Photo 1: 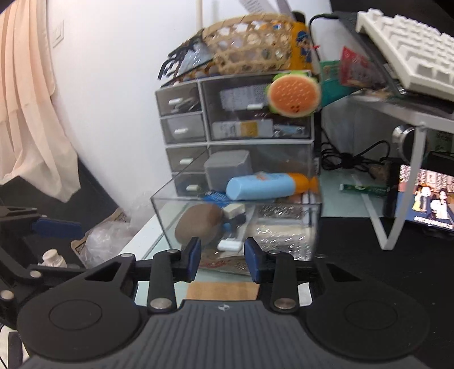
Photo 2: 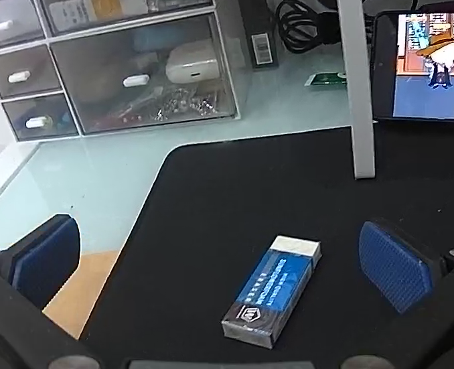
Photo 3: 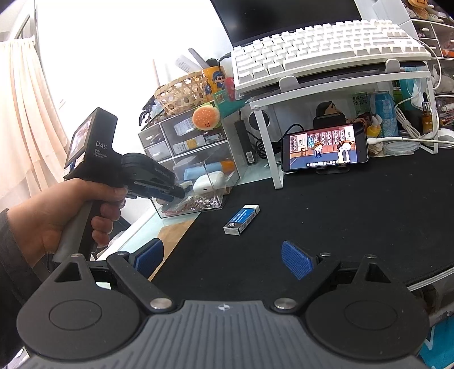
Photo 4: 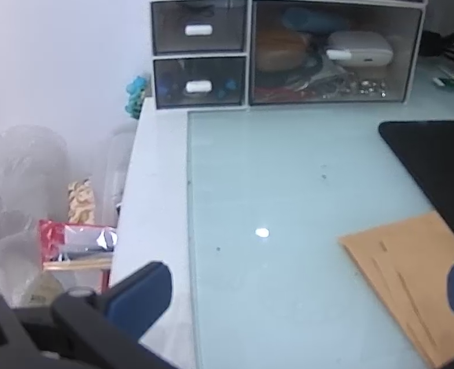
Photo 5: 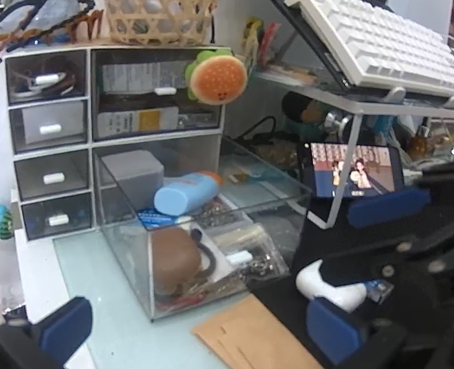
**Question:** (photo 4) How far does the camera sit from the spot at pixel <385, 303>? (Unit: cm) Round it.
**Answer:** Roughly 18 cm.

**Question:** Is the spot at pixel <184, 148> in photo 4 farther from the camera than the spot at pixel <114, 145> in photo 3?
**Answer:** Nope.

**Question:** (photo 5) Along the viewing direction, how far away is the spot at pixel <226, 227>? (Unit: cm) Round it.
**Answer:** Roughly 26 cm.

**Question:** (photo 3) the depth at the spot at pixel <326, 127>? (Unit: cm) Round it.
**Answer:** Roughly 34 cm.

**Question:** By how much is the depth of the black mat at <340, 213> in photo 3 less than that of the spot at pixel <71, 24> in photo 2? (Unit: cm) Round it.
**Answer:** 15 cm.

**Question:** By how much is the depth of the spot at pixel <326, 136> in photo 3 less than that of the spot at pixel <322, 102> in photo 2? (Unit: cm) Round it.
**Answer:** 5 cm.

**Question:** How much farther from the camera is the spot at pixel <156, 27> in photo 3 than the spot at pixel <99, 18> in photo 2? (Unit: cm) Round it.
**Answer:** 12 cm.

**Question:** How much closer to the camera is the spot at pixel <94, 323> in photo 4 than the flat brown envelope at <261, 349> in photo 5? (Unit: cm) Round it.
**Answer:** 16 cm.

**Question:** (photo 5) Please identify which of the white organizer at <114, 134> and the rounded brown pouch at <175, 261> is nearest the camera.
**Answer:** The rounded brown pouch.

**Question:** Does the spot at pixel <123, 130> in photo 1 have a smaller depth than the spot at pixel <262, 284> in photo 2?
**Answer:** Nope.

